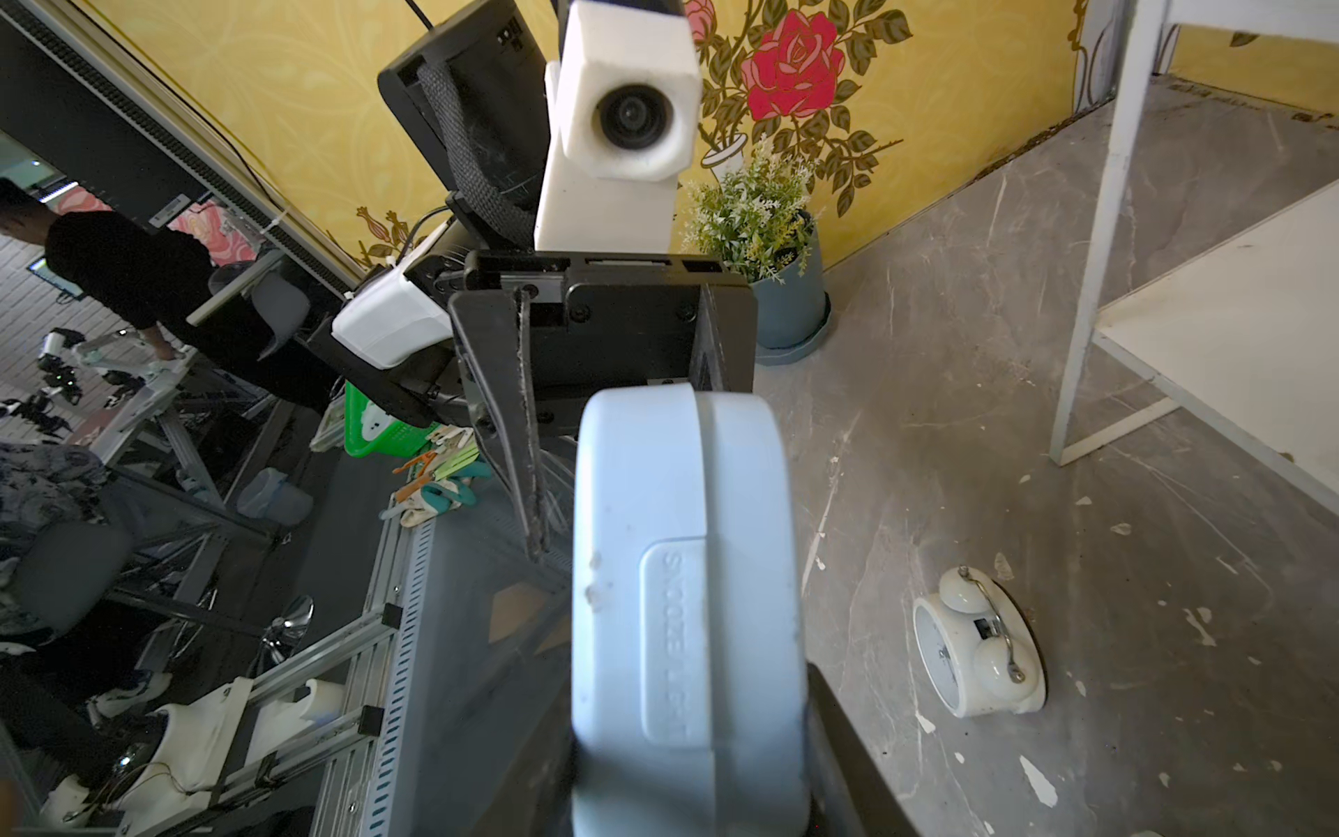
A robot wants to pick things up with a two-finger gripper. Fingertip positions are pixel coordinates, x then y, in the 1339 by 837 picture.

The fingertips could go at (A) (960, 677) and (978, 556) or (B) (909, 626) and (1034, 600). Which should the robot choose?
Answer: B

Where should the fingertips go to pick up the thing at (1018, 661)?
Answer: [[902, 615], [1049, 635]]

